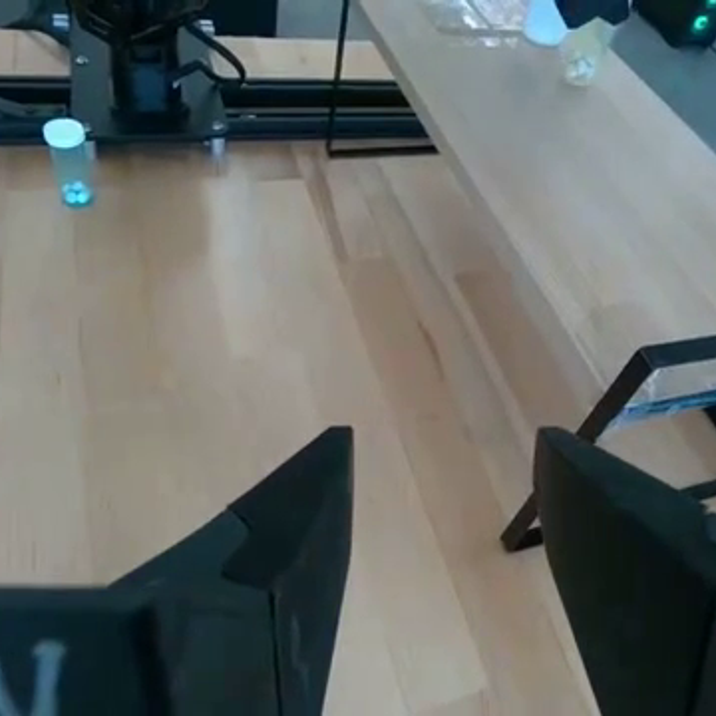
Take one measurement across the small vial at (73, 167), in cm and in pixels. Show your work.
Actual size ≈ 6.7 cm
Opposite edges: (60, 117), (84, 205)
Size in pixels = √((84 - 60)² + (205 - 117)²) = 91 px
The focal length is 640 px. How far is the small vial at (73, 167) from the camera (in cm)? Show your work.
Distance from the camera = focal length · actual size / size in pixels = 640 · 6.7 / 91 = 47.1 cm
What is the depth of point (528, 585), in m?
0.374
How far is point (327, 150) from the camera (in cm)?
60.8
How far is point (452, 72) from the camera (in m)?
0.443
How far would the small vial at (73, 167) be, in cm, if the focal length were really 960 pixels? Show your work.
Distance from the camera = focal length · actual size / size in pixels = 960 · 6.7 / 91 = 70.7 cm
